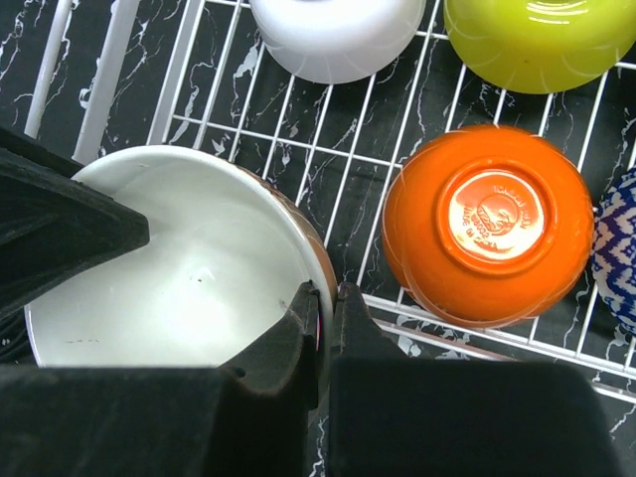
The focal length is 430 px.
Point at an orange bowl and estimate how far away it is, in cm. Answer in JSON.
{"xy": [488, 221], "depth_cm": 20.0}
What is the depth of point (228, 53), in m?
0.339
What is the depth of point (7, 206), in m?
0.122
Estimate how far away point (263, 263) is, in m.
0.177
